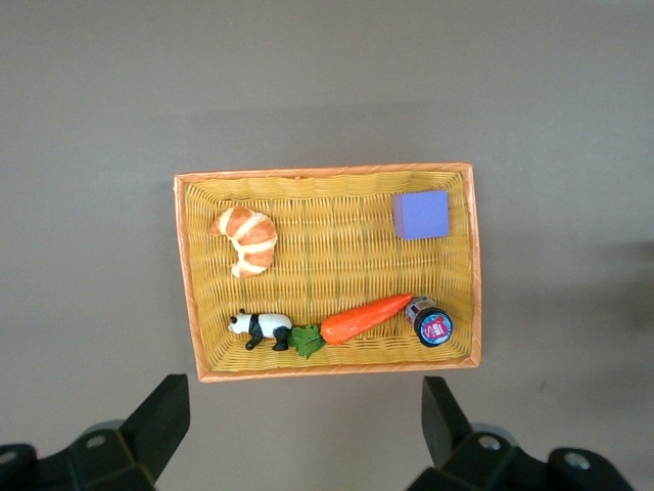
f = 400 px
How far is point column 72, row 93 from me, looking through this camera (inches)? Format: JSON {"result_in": 21.9}
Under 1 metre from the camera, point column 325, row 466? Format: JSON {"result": true}
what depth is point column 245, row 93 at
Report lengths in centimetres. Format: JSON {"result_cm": 56.6}
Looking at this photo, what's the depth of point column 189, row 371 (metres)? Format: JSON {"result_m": 0.606}
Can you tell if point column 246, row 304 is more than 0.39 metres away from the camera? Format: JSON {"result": true}
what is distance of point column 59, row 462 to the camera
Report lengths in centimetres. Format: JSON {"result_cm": 10.3}
